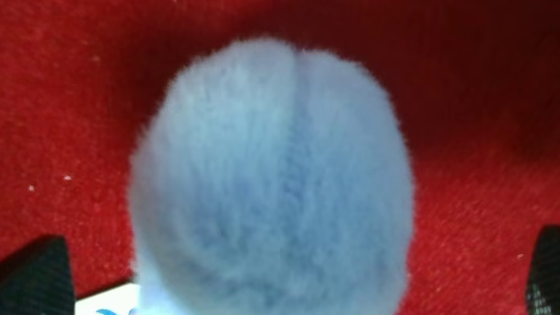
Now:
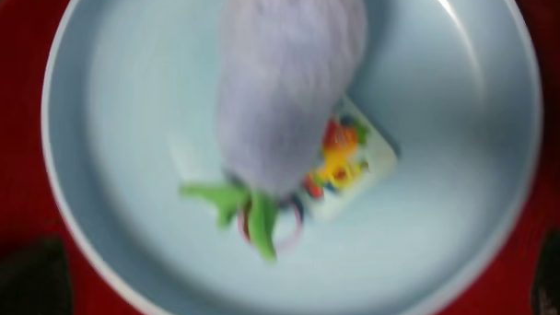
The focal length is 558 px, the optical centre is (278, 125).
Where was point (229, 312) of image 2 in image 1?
out of view
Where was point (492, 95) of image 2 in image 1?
out of view
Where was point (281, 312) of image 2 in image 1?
out of view
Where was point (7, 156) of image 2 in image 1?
out of view
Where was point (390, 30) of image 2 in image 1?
out of view
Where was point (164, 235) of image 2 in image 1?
out of view
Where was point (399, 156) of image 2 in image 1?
out of view
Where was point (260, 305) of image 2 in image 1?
out of view
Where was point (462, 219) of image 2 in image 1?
out of view
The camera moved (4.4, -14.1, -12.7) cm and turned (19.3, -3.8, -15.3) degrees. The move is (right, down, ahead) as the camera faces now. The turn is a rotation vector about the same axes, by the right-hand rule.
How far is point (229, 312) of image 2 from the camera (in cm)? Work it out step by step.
In image 1: out of view, so can't triangulate
Depth by eye: about 25.8 cm
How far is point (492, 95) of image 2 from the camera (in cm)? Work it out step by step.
In image 1: out of view, so can't triangulate
Depth by eye: about 25.9 cm
